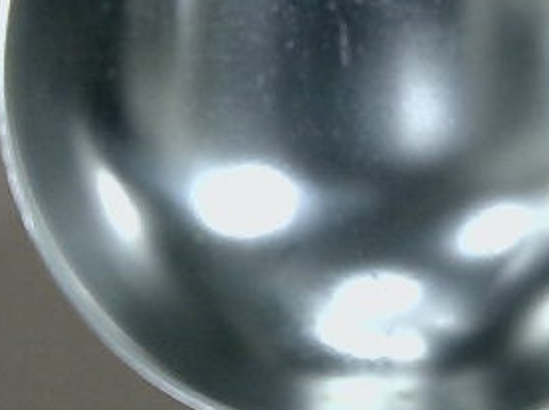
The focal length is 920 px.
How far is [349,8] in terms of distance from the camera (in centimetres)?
10.3

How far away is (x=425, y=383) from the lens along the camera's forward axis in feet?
0.308

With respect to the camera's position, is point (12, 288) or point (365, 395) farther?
point (12, 288)

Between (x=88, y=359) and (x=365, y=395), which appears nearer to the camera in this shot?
(x=365, y=395)

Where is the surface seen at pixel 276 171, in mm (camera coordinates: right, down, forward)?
(0, -4, 102)

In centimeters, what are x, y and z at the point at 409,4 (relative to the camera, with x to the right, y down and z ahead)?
(1.5, -2.3, 10.4)

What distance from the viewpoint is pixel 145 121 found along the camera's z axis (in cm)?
10.1

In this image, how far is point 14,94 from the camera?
0.103 meters

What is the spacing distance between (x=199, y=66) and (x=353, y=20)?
18 mm

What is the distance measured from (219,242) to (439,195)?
0.025 meters

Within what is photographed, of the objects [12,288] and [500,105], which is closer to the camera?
[500,105]

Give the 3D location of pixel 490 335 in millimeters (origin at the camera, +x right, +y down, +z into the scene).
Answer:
(23, 14, 97)

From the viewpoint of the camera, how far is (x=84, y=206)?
0.101 m

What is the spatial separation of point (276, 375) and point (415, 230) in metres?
0.023

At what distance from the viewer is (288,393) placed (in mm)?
95

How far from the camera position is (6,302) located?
1.206 feet

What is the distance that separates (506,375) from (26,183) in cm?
5.5

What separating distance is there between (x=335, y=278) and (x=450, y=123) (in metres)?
0.022

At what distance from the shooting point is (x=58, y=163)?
101 mm

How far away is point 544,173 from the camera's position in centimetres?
10.3

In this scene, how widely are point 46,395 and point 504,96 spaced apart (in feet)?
0.981
